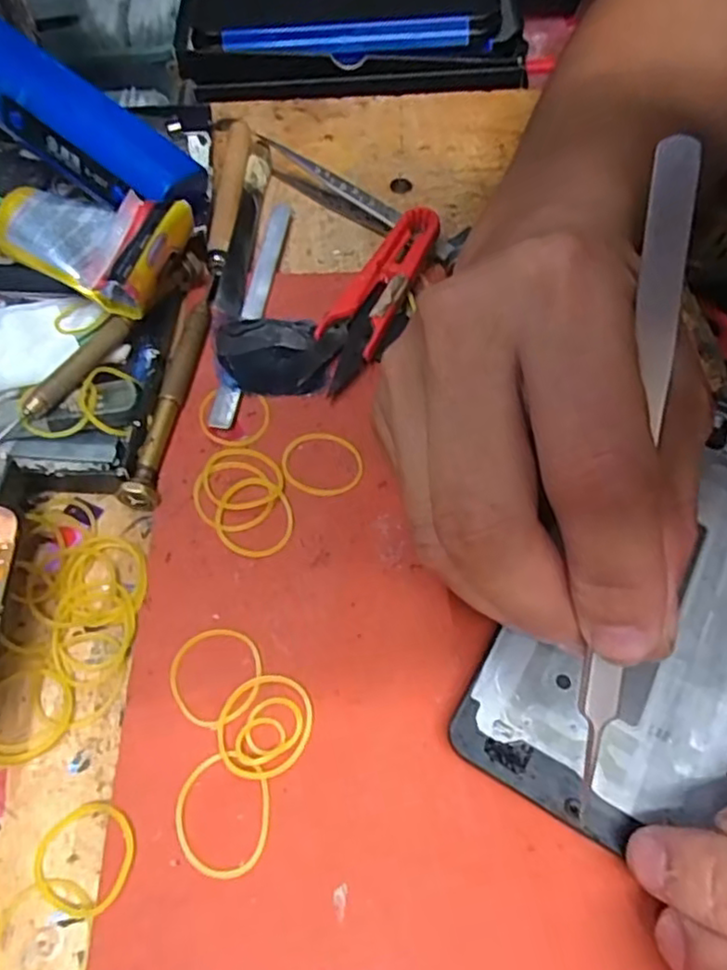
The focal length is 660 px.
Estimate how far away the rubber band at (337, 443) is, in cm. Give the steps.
Opposite edges: (280, 465), (364, 465)
True size across the line of sight ≈ 2.9 cm
Apparent size = 364 - 280 = 84 px
Distance from the camera = focal length * true size / apparent size = 660 * 2.9 / 84 = 22.8 cm
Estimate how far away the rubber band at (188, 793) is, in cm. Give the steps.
Opposite edges: (216, 752), (216, 881)
True size across the line of sight ≈ 3.4 cm
Apparent size = 881 - 752 = 129 px
Distance from the camera = focal length * true size / apparent size = 660 * 3.4 / 129 = 17.4 cm
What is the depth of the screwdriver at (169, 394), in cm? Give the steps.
Opposite edges: (204, 297), (134, 507)
True size across the line of sight ≈ 8.3 cm
Apparent size = sqrt((204 - 134)^2 + (507 - 297)^2) = 221 px
Distance from the camera = focal length * true size / apparent size = 660 * 8.3 / 221 = 24.8 cm
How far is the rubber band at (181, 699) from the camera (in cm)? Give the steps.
Opposite edges: (247, 634), (180, 712)
True size across the line of sight ≈ 3.0 cm
Apparent size = sqrt((247 - 180)^2 + (712 - 634)^2) = 103 px
Distance from the camera = focal length * true size / apparent size = 660 * 3.0 / 103 = 19.2 cm
